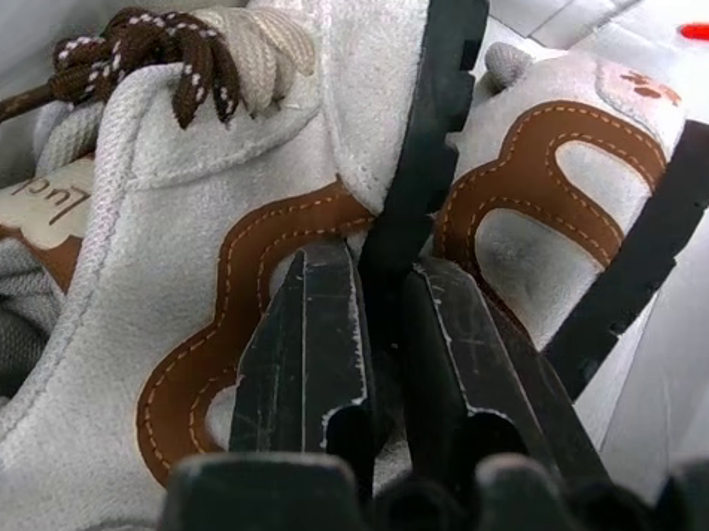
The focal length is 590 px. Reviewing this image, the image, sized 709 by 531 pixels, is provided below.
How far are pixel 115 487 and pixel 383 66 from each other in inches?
3.04

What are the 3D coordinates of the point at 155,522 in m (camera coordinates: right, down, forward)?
(-0.031, 0.040, 0.093)

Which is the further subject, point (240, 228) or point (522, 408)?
point (240, 228)

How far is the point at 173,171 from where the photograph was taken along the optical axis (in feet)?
0.298

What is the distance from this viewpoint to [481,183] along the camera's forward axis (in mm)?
106

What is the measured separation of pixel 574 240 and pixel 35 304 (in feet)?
0.312

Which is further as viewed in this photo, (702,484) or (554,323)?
(554,323)

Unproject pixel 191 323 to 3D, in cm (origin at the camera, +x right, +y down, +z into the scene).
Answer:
(-2.6, 0.9, 9.4)

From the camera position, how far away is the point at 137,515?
92mm

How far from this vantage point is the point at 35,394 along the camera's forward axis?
8.7cm

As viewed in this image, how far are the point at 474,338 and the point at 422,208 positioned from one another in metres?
0.028

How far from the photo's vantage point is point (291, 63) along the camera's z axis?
0.099m

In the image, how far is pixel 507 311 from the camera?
107mm

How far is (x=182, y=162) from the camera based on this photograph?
9.2 cm

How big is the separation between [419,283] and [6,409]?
0.211 ft

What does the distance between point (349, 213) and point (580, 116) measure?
0.148 feet

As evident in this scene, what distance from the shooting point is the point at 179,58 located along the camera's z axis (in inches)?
3.74

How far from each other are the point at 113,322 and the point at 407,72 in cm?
5.9

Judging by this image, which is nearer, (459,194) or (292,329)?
(292,329)

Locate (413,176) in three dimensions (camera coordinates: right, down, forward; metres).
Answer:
(0.009, -0.014, 0.092)

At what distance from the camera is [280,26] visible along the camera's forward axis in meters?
0.100
